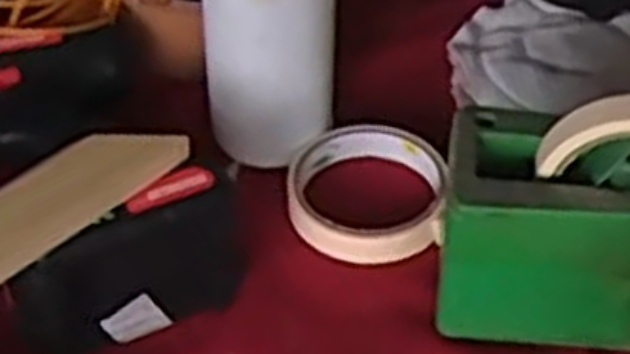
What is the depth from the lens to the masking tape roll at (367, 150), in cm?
66.4
